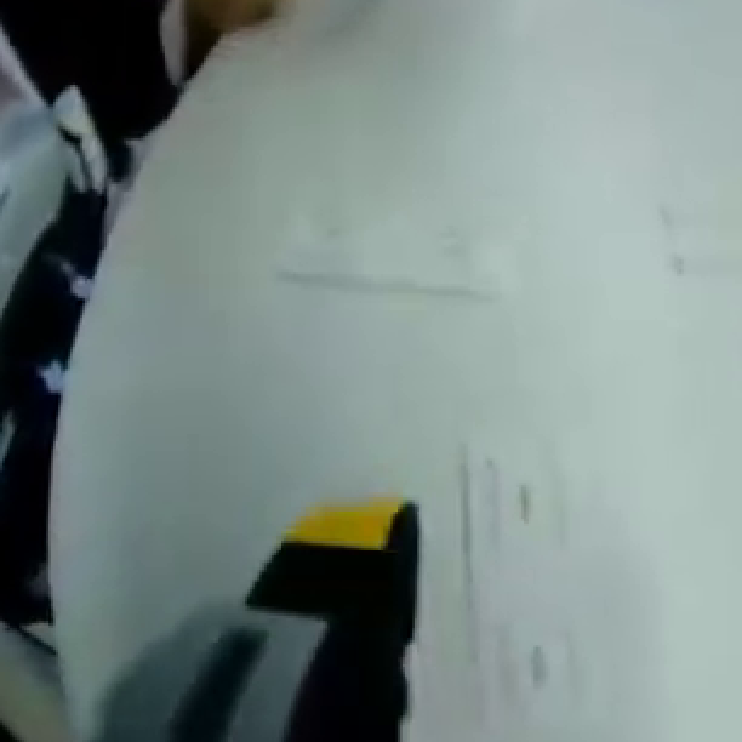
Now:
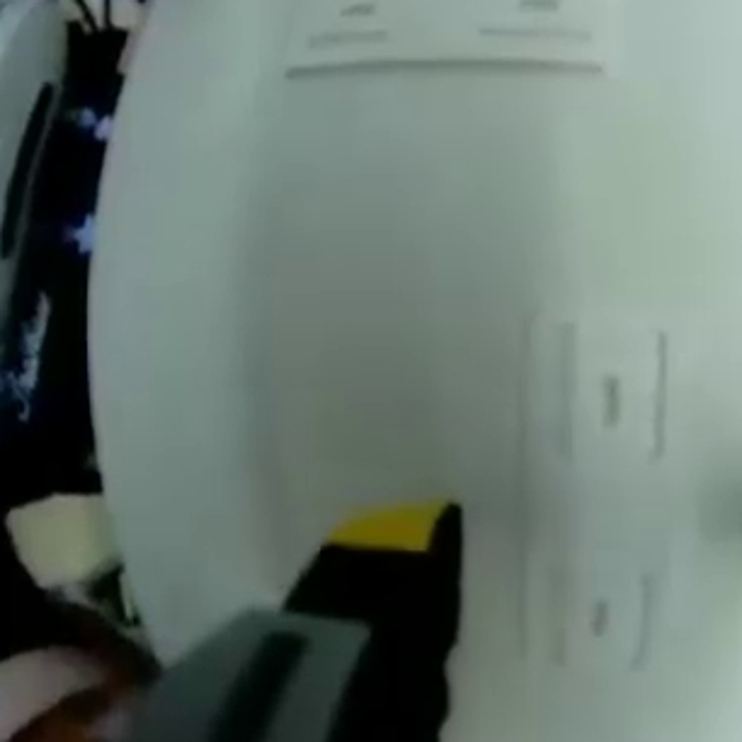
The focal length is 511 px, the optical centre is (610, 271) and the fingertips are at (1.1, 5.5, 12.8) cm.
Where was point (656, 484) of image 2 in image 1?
[568, 564]
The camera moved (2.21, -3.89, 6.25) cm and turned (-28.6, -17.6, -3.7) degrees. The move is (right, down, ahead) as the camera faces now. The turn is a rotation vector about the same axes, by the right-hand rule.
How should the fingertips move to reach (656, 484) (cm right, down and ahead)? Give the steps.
Same point in image 1: (568, 564)
Lens distortion: too large to triangulate
Depth: about 11.8 cm
Right of the camera: about 1.2 cm
Down from the camera: about 5.2 cm
From the fingertips = (right, down, depth) - fingertips = (1.2, 5.2, 11.8) - (1.1, 5.5, 12.8) = (0.1, -0.3, -1.0) cm
Between the fingers? yes
